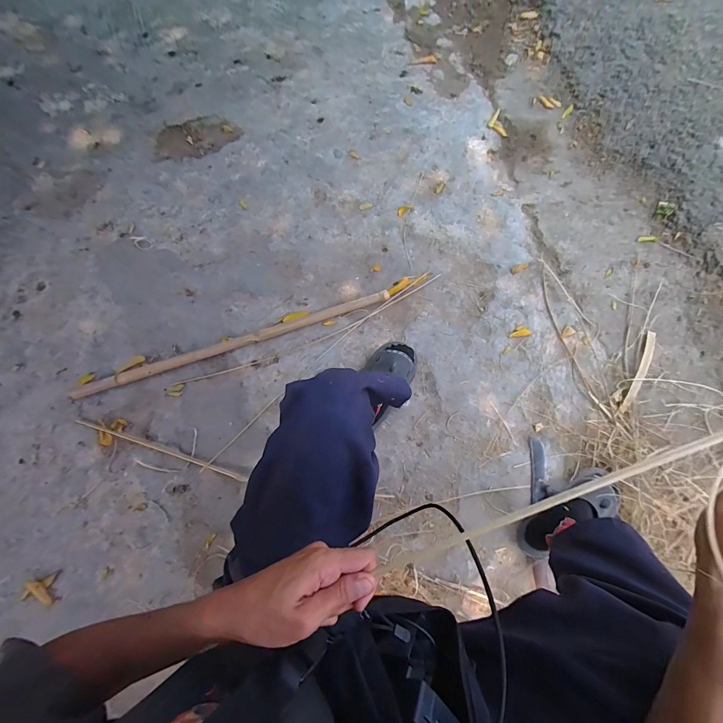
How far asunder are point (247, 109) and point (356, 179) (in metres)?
0.503

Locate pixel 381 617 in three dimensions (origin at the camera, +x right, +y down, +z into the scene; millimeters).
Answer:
(23, 275, 354)

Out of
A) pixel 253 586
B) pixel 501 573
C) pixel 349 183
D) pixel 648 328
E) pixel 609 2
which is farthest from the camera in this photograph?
pixel 609 2

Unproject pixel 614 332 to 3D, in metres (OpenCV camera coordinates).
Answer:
(0.761, -0.086, 1.003)

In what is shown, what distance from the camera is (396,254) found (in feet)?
3.623

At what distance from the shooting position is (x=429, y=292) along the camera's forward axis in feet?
3.476

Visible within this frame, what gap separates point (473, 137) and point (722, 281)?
0.917 meters

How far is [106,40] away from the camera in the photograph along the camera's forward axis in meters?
1.368

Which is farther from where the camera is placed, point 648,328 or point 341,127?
point 341,127

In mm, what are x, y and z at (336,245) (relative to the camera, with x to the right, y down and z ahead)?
(-78, -370, 1110)

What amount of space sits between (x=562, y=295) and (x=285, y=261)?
87.1 cm

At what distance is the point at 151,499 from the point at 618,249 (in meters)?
1.564

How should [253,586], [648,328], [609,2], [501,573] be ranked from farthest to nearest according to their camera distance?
[609,2] → [648,328] → [501,573] → [253,586]

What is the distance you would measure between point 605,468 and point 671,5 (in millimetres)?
1740

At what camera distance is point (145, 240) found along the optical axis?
1.130 m

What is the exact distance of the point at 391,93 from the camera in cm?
131.3

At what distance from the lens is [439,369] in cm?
97.9

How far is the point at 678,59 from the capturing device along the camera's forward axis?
1.200 meters

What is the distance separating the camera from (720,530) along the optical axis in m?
0.277

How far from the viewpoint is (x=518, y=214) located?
115.3 cm

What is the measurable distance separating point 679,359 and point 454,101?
1177mm

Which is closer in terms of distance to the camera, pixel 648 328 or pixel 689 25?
pixel 648 328

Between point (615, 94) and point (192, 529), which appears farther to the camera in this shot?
point (615, 94)
